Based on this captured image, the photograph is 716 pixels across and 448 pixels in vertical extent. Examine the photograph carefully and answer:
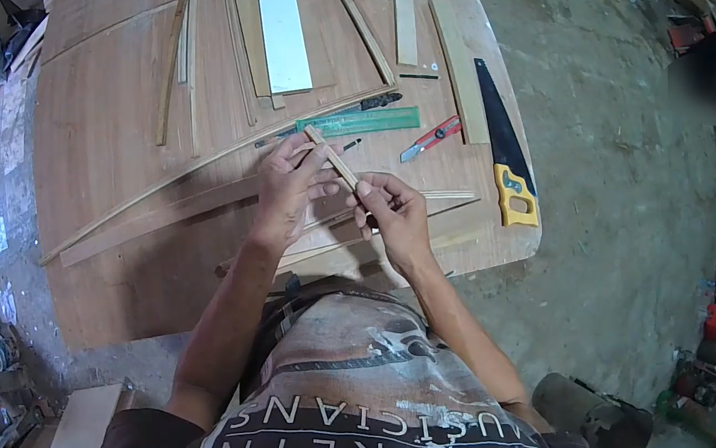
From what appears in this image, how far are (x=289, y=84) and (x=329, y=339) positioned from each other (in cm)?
51.3

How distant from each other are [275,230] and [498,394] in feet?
1.13

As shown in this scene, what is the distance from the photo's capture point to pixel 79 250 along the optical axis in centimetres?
58.5

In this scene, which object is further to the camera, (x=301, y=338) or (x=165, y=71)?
(x=165, y=71)

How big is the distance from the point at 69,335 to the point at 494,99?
3.825 ft

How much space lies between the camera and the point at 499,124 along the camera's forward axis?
0.72m

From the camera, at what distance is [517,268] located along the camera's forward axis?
1577 mm

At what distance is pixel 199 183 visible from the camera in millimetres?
639

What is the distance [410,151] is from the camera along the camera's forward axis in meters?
0.70

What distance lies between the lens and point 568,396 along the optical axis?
55.34 inches

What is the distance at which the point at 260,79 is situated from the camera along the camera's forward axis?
64.0 centimetres

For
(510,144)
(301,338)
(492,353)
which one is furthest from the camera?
(510,144)

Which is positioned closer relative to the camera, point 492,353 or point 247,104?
point 492,353

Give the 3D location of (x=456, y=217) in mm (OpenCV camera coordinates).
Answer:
(208, -18, 698)

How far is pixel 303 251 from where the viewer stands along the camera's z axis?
2.172 feet

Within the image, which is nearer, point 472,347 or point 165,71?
point 472,347

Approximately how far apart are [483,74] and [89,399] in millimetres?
2004

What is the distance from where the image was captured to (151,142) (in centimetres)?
63.0

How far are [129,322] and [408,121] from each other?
74.4 centimetres

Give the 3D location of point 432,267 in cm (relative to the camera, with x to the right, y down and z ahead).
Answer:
(8.8, 5.0, 39.5)

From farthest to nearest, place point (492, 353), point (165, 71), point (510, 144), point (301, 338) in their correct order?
point (510, 144) > point (165, 71) > point (492, 353) > point (301, 338)

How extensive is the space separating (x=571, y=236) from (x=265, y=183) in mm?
1831

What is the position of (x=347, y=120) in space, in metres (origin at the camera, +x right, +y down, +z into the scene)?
(-0.020, -0.211, 0.672)
